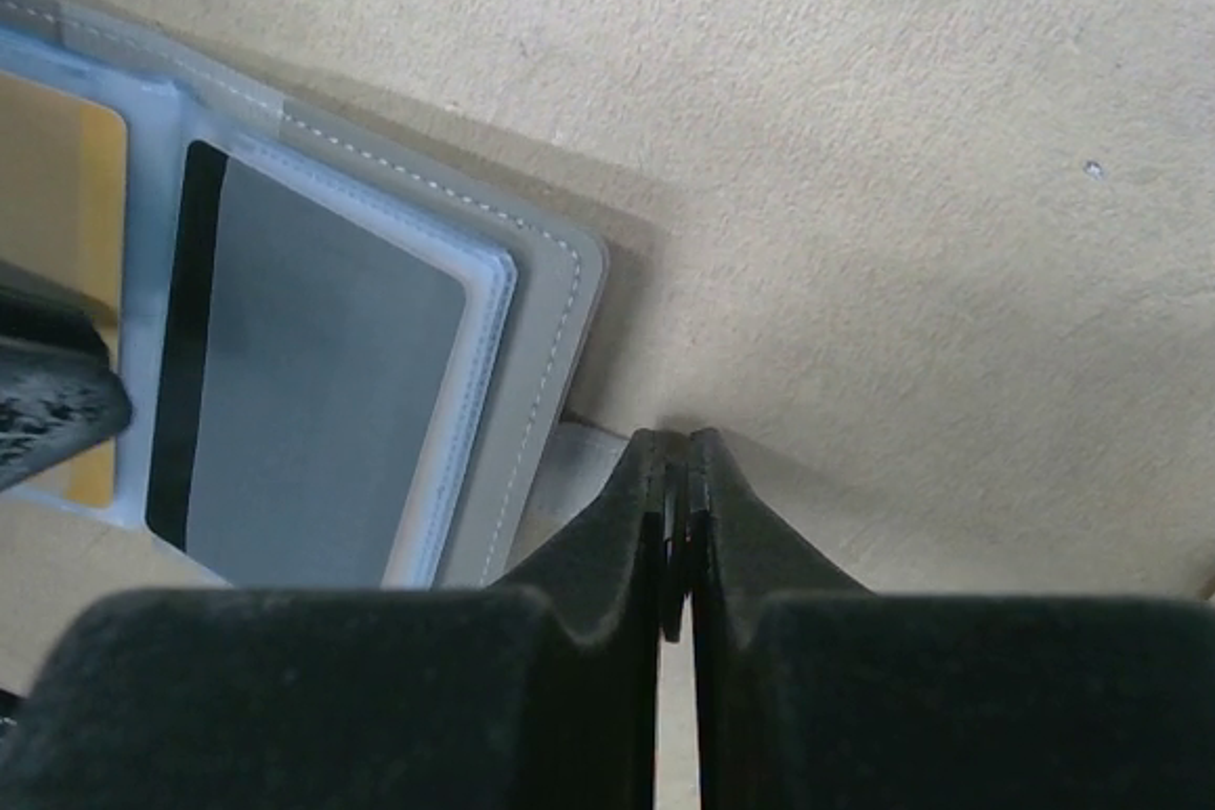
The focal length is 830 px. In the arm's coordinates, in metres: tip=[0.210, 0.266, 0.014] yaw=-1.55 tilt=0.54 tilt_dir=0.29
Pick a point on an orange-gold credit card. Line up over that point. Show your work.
Orange-gold credit card: at (64, 143)
Spot straight below the gripper: (682, 436)
Gap right in the picture ≈ -0.098 m
Gap up in the picture ≈ 0.054 m
Picture right, in the arm's axes = (cos(yaw), sin(yaw)) = (cos(-1.55), sin(-1.55)) = (0.021, -1.000)
Picture up, in the arm's axes = (-sin(yaw), cos(yaw)) = (1.000, 0.021)
Move = gap right × picture right + gap up × picture up = -0.098 × (0.021, -1.000) + 0.054 × (1.000, 0.021) = (0.052, 0.099) m
Target = tip + move = (0.210, 0.266) + (0.052, 0.099) = (0.262, 0.365) m
Distance to move = √(0.052² + 0.099²) = 0.112 m
Lined up before the move (within 0.02 m)? 0.112 ≥ 0.02, so no
